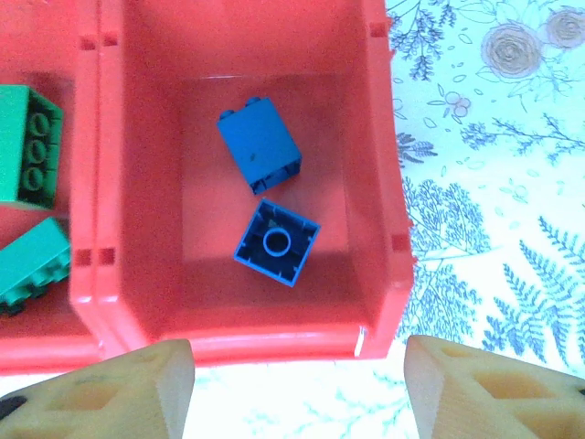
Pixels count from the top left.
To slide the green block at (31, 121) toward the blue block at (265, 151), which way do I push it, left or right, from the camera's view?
Right
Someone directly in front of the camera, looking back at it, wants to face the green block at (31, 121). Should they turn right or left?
Right
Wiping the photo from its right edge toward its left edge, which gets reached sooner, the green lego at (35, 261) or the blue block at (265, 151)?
The blue block
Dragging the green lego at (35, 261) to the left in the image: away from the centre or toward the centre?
Away from the centre
